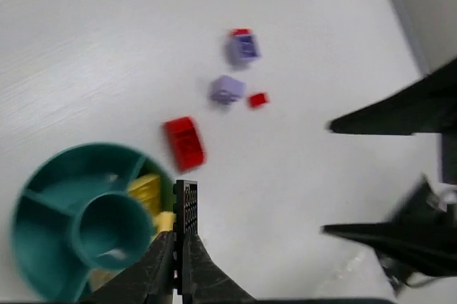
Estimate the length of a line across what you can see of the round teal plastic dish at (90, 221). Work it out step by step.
Physical size ≈ 14.5 cm
Edges: (16, 261), (159, 166)
Apparent size = sqrt((159 - 16)^2 + (261 - 166)^2) = 172 px
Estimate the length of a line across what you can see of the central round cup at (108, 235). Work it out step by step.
Physical size ≈ 6.2 cm
Edges: (83, 261), (140, 204)
Apparent size = sqrt((140 - 83)^2 + (261 - 204)^2) = 81 px
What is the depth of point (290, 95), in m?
0.511
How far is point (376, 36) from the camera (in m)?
0.606
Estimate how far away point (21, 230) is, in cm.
30.7
